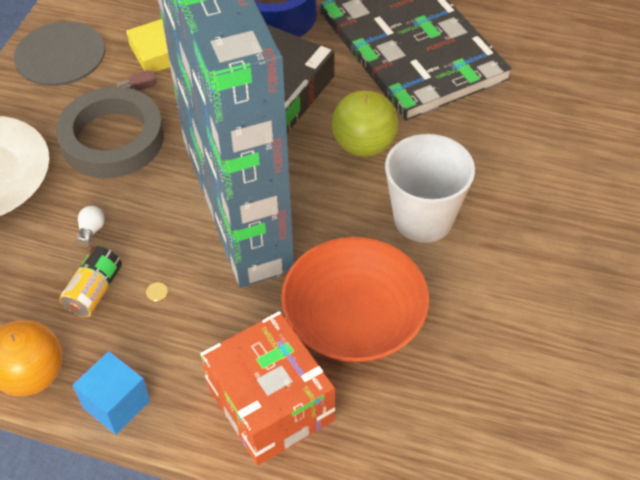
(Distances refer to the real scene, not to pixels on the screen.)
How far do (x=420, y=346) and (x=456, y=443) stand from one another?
0.100 metres

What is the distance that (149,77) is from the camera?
1083 mm

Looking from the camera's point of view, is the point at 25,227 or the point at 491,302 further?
the point at 25,227

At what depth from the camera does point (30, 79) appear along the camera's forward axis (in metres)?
1.097

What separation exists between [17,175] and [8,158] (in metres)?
0.028

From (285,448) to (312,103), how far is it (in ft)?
1.360

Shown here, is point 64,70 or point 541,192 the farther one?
point 64,70

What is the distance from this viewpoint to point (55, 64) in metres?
1.110

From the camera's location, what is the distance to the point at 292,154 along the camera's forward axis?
1030 mm

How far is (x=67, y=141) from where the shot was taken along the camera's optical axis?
3.320ft

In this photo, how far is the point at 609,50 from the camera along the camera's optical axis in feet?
3.677

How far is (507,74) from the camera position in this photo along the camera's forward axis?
3.572 feet

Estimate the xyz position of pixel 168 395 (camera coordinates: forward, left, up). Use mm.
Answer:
(861, 135, -139)

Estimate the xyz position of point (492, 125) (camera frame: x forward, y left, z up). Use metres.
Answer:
(1.052, -0.188, 0.125)

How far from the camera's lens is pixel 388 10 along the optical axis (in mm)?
1142

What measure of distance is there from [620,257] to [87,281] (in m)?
0.514

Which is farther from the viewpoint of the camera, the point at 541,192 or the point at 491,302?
the point at 541,192
